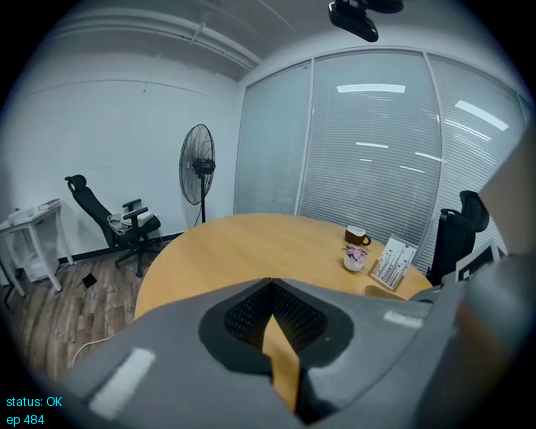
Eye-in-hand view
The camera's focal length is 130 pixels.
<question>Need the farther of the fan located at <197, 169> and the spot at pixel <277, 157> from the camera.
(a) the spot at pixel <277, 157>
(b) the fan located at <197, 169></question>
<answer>(a) the spot at pixel <277, 157></answer>
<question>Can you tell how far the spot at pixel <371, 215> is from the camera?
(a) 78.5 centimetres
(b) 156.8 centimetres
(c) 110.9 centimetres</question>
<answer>(a) 78.5 centimetres</answer>
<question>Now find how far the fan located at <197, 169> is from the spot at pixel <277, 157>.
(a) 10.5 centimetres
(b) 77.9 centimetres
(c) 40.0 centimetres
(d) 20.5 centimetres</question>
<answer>(b) 77.9 centimetres</answer>
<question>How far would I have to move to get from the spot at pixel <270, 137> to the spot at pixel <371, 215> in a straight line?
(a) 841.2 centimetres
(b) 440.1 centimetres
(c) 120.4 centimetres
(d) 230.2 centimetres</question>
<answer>(c) 120.4 centimetres</answer>
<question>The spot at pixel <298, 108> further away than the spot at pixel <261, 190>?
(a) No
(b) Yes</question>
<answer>(a) No</answer>
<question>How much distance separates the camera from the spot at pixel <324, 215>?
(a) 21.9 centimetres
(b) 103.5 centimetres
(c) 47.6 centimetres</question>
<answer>(b) 103.5 centimetres</answer>
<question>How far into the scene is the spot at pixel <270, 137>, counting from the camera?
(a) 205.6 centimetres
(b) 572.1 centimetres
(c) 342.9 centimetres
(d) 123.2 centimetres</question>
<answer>(d) 123.2 centimetres</answer>
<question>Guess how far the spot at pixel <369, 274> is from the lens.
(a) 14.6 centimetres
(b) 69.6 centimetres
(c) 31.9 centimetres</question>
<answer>(c) 31.9 centimetres</answer>
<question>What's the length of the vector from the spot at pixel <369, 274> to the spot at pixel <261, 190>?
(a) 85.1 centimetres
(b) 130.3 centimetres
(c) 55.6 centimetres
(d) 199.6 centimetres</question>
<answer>(b) 130.3 centimetres</answer>
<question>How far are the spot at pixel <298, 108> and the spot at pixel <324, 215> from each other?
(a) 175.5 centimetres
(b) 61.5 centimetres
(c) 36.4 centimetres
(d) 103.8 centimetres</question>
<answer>(d) 103.8 centimetres</answer>
